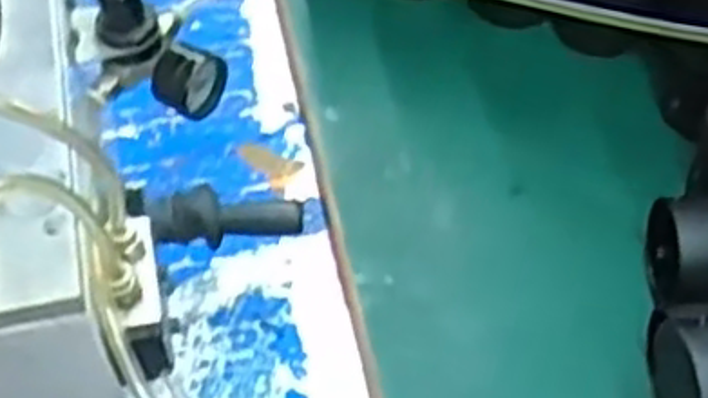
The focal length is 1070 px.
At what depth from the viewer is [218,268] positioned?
0.578 meters

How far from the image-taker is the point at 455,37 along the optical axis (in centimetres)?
65.5

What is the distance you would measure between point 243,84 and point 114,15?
0.173 metres

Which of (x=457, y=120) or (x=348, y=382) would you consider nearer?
(x=348, y=382)

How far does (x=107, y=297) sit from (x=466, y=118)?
0.276 metres

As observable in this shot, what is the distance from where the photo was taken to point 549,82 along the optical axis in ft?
2.069

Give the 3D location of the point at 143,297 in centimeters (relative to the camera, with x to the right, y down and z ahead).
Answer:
(-8.2, 3.9, 42.5)

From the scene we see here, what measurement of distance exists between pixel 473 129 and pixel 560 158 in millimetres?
53

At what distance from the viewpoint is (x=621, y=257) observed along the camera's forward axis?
0.534 metres

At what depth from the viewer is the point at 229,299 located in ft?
1.855

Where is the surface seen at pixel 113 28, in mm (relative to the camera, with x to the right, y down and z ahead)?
(-107, -76, 490)

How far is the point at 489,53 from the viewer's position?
2.121 ft

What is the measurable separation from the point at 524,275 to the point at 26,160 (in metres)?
0.247

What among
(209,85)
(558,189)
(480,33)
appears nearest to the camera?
(209,85)

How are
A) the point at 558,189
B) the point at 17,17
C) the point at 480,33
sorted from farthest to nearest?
1. the point at 480,33
2. the point at 558,189
3. the point at 17,17

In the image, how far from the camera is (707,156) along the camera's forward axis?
534mm

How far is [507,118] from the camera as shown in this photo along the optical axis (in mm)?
614

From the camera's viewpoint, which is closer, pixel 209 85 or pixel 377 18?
pixel 209 85

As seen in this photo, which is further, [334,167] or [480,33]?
[480,33]

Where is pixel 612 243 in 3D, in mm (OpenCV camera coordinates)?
(132, 23, 541)

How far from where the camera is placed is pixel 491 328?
1.709 feet

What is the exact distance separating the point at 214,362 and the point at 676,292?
23.0 centimetres

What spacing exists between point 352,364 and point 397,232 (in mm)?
73
